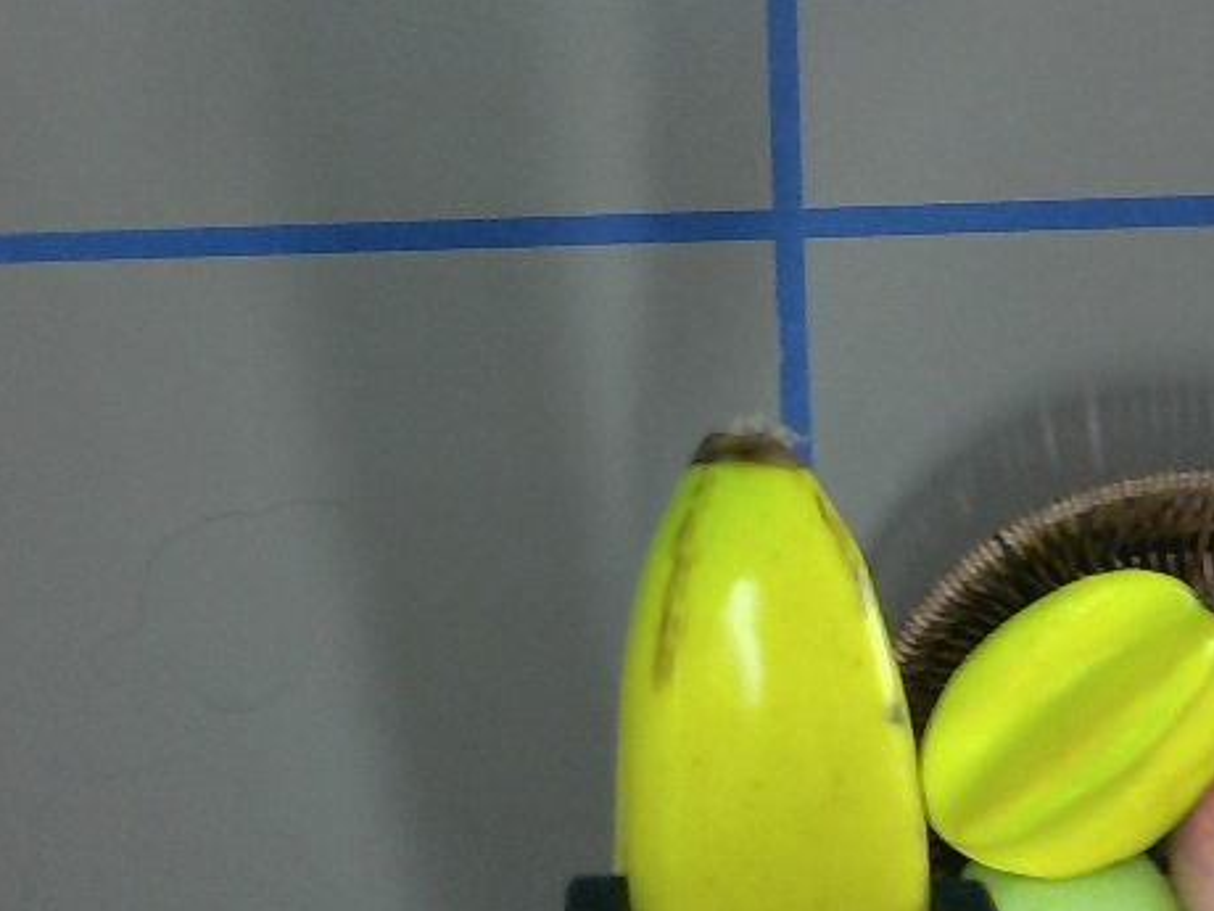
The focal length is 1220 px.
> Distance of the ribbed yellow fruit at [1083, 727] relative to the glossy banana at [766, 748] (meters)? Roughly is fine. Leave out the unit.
0.24
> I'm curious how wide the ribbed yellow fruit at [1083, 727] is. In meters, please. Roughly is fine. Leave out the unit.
0.10
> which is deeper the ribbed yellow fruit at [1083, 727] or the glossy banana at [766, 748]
ribbed yellow fruit
